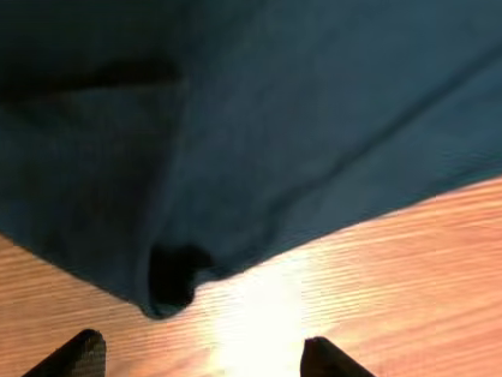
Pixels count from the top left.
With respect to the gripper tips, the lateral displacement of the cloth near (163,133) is 15 millimetres left.
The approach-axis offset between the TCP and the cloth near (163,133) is 73 millimetres.
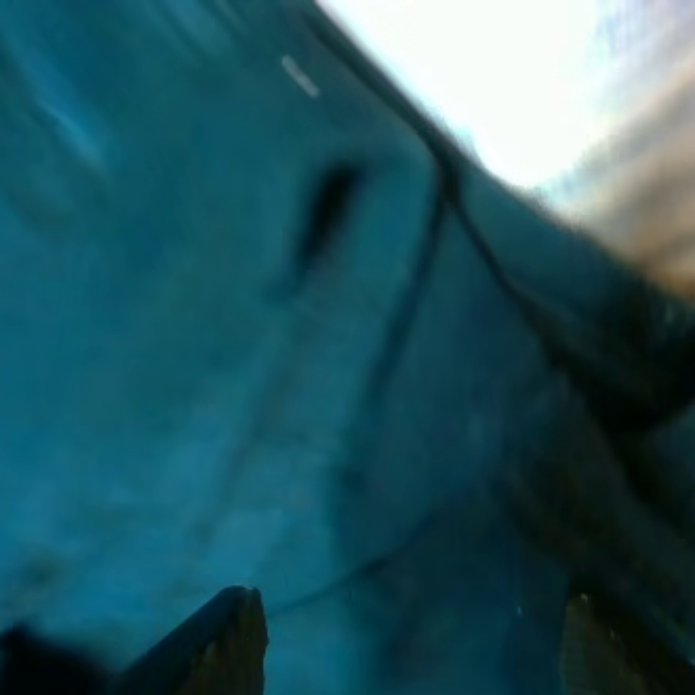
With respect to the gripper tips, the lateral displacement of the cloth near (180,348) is 45 millimetres left.
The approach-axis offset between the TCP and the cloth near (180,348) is 52 millimetres.
